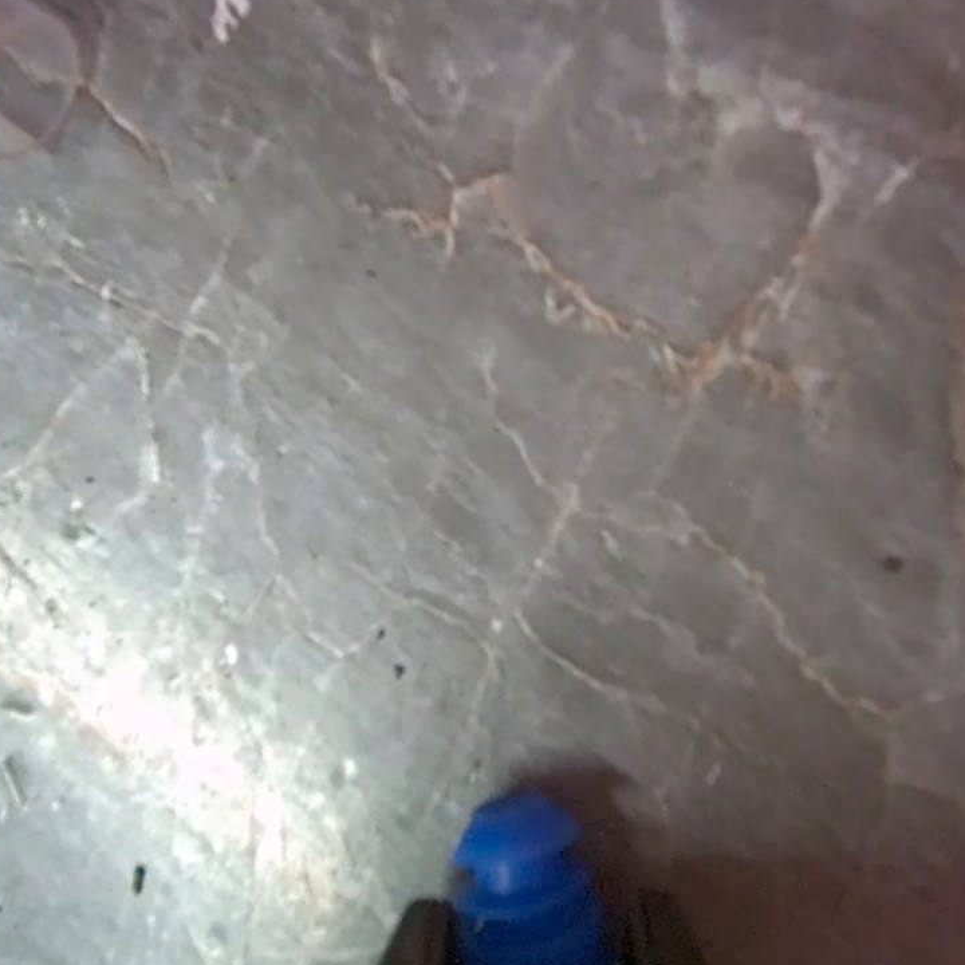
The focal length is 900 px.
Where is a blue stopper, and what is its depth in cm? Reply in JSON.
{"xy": [528, 948], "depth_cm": 8.9}
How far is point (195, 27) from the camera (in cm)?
10.2
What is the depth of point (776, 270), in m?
0.097
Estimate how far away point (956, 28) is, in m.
0.096
